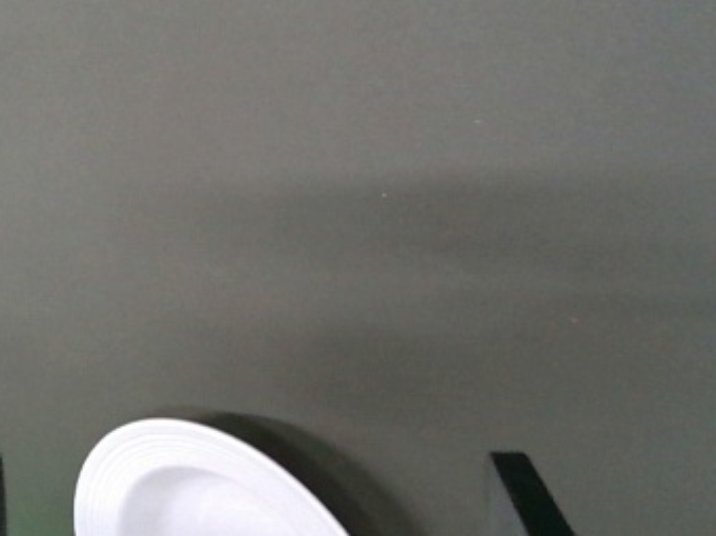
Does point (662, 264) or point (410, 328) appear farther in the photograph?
point (410, 328)

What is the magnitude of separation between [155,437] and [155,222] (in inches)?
4.40

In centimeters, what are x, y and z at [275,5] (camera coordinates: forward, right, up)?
(34.4, -3.6, 11.4)

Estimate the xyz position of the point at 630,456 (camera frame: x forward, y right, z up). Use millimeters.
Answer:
(344, 107, -74)

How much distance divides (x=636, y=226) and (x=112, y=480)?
1.016ft

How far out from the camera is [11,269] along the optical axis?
49.4 cm

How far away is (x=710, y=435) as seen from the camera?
1.067ft

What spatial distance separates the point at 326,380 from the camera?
404mm

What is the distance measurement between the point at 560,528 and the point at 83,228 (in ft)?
1.233

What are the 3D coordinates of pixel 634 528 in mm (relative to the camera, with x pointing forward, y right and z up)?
(354, 112, -105)

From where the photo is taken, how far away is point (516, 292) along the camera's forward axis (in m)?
0.341

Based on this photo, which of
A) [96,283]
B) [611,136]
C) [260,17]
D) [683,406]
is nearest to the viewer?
[611,136]

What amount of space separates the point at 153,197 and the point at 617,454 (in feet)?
0.814

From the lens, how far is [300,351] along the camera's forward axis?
0.405 metres

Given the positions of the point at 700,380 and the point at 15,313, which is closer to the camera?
the point at 700,380

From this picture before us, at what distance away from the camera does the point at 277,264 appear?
0.394 metres

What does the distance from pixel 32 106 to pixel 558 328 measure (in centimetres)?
30.1

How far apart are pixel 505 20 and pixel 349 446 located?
0.717ft

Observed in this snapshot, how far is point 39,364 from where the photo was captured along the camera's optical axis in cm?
51.3

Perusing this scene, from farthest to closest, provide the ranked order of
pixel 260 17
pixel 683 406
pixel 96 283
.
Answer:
1. pixel 96 283
2. pixel 260 17
3. pixel 683 406

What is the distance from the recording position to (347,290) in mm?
380

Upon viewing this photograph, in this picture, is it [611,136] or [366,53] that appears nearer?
[611,136]

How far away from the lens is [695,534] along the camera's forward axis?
34.3 centimetres
